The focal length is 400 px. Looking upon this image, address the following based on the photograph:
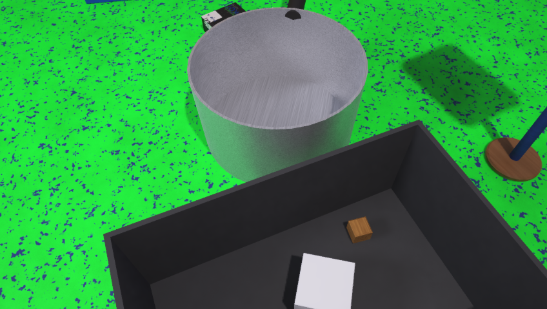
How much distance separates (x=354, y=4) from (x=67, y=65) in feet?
1.59

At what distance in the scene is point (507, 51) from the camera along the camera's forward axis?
617 mm

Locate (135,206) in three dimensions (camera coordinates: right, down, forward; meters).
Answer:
(-0.163, 0.062, 0.470)

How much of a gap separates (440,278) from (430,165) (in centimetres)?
12.2

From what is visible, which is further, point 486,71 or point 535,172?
point 486,71

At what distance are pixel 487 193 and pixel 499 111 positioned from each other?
14.0 centimetres

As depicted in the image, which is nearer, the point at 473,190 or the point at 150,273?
the point at 473,190

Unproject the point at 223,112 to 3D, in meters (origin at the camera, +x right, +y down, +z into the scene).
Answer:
(-0.069, -0.057, 0.549)

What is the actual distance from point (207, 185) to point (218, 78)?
14.9cm

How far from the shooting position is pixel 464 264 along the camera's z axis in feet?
1.26

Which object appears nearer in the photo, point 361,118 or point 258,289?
point 258,289

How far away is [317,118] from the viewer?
54.0 cm

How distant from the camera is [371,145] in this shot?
14.75 inches

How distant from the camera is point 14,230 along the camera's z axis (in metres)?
0.46

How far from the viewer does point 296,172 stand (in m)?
0.36

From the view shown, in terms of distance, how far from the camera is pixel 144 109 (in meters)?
0.56

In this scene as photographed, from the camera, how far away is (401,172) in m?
0.44
